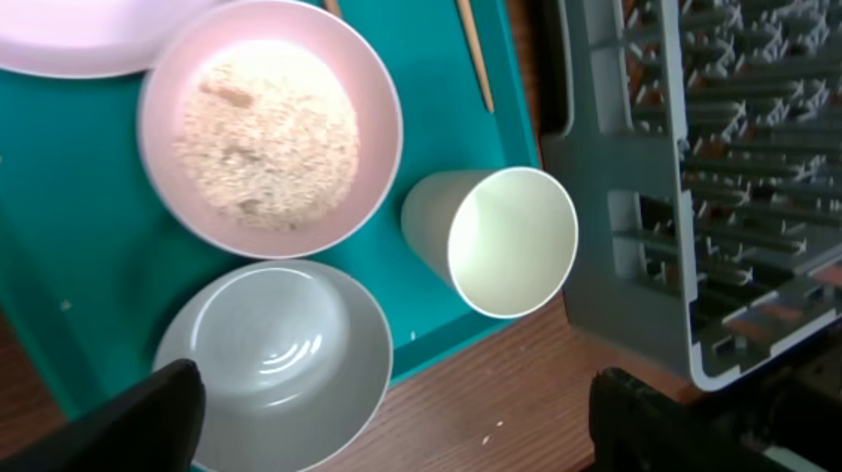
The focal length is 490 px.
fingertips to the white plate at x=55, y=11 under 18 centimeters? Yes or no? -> No
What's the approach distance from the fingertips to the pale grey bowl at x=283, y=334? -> 15.6 centimeters
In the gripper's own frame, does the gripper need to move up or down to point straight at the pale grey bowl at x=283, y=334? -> Down
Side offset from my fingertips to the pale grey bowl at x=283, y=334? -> Left by 6.8 centimeters
